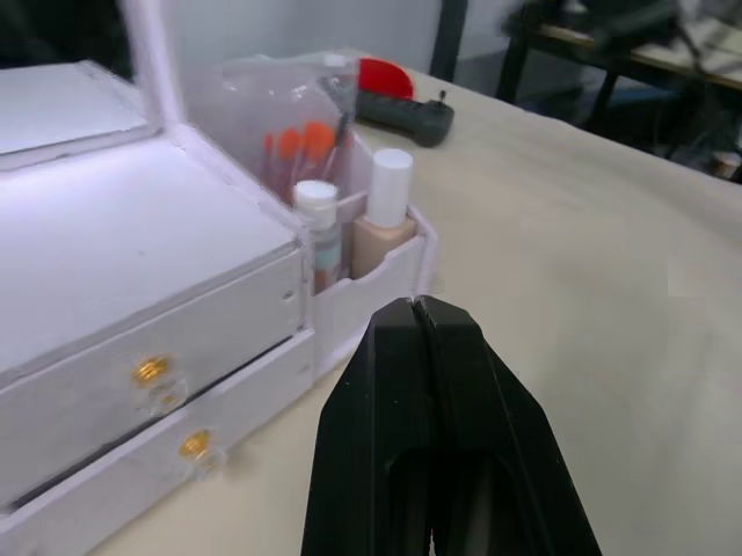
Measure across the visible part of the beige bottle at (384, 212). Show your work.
Real span ≈ 7.0 cm
Edge pixels: (383, 259), (387, 149)
Apparent span = √((387 - 383)² + (259 - 149)²) = 110 px
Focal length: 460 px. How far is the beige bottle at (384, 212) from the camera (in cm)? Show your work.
Distance = focal length × real span / apparent span = 460 × 7.0 / 110 = 29.3 cm
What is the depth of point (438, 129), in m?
0.541
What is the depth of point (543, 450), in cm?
6.0
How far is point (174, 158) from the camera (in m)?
0.243
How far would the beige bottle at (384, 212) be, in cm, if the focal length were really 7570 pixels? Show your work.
Distance = focal length × real span / apparent span = 7570 × 7.0 / 110 = 481.7 cm
